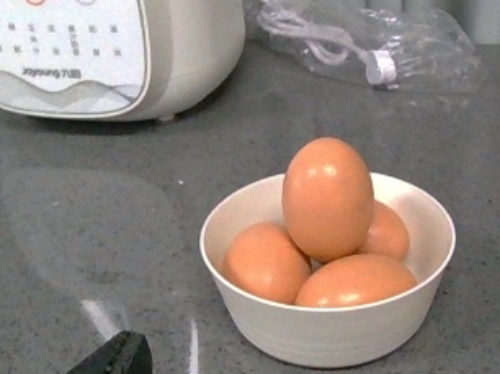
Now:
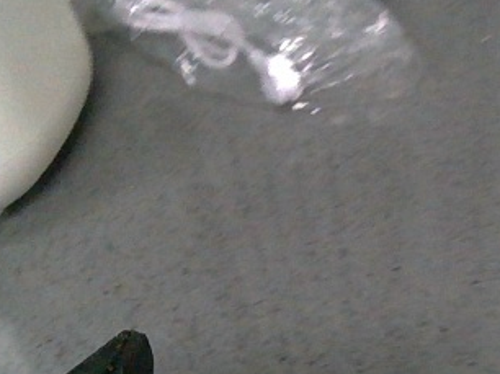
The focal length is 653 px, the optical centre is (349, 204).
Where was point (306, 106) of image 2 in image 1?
[398, 88]
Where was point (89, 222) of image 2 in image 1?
[236, 130]
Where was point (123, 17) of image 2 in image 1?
[264, 24]
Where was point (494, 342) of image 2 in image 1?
out of view
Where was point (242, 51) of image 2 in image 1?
[352, 51]
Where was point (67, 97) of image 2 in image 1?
[232, 50]
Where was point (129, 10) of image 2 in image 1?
[270, 20]
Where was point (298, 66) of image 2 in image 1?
[395, 57]
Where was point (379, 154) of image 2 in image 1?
[450, 118]
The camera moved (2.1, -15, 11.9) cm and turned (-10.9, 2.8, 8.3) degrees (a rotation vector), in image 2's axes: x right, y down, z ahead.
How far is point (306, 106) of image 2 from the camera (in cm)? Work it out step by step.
Same point in image 1: (398, 88)
Lens distortion: small
With the camera's turn undone = (398, 88) rotated by (10.9, -2.8, -8.3) degrees = (340, -49)
Parallax in y = -49 - 106 = -155 px
Pixels from centre = -49 - 204 = -253 px
Depth = (focal length * move down - pixels from centre * move ahead) / parallax = (653 * (-15) - (-253) * 11.9) / (-155) = (-9795 - (-3010.7)) / (-155) = -6784.3 / (-155) = 43.8 cm
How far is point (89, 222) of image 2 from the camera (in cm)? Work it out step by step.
Same point in image 1: (236, 130)
Lens distortion: small
With the camera's turn undone = (236, 130) rotated by (10.9, -2.8, -8.3) degrees = (178, 19)
Parallax in y = 19 - 222 = -203 px
Pixels from centre = 19 - 204 = -185 px
Depth = (focal length * move down - pixels from centre * move ahead) / parallax = (653 * (-15) - (-185) * 11.9) / (-203) = (-9795 - (-2201.5)) / (-203) = -7593.5 / (-203) = 37.4 cm
